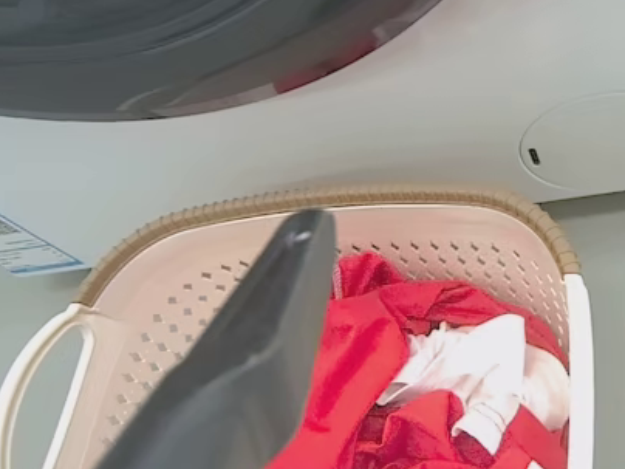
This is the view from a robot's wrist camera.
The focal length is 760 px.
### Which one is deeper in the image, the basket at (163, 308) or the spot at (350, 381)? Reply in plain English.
The basket at (163, 308) lies farther out.

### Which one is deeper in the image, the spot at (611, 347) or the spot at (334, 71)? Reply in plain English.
The spot at (611, 347) lies farther out.

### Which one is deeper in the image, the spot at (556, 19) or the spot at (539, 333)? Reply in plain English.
The spot at (539, 333) lies farther out.

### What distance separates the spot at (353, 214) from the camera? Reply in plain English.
434 millimeters.

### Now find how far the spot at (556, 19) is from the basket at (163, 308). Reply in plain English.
roughly 292 millimeters

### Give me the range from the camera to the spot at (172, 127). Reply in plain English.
I'd say 461 millimeters.

